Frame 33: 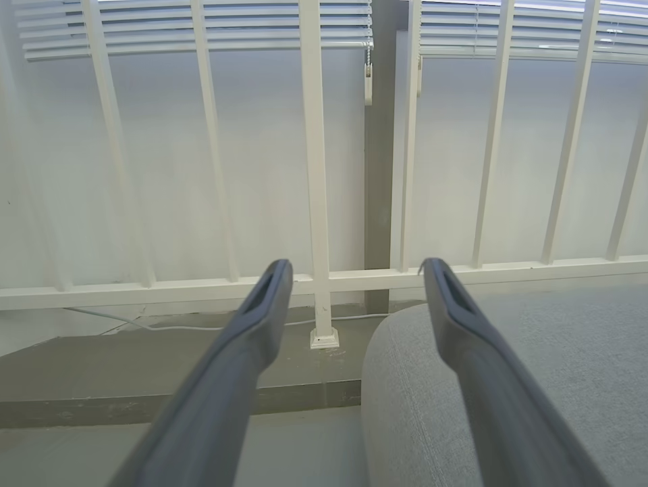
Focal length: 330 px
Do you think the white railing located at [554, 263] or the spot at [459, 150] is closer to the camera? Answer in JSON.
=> {"answer": "white railing located at [554, 263]"}
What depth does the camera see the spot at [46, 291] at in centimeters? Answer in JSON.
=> {"answer_cm": 77.9}
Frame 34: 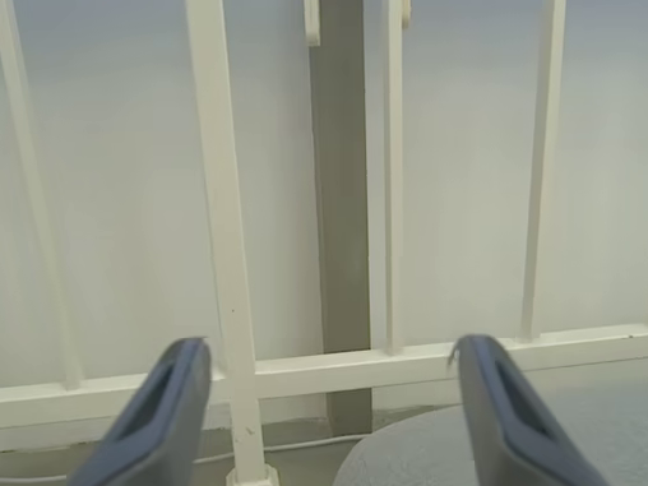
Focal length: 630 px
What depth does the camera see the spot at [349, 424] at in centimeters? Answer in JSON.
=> {"answer_cm": 100.0}
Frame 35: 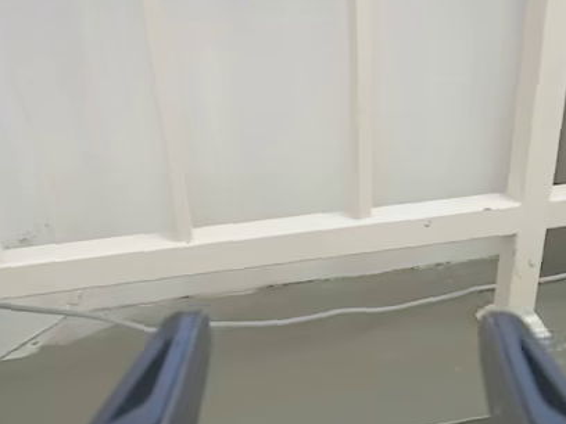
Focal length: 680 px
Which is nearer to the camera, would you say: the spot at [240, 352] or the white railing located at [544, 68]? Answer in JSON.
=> {"answer": "white railing located at [544, 68]"}
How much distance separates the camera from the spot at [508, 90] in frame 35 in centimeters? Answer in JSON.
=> {"answer_cm": 97.0}
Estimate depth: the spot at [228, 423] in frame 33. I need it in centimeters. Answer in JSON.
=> {"answer_cm": 6.6}
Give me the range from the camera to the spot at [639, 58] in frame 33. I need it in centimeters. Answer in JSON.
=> {"answer_cm": 69.9}
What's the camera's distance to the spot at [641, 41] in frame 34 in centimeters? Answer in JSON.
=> {"answer_cm": 100.4}
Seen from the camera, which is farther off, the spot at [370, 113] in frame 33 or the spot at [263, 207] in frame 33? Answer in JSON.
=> {"answer": "spot at [263, 207] in frame 33"}
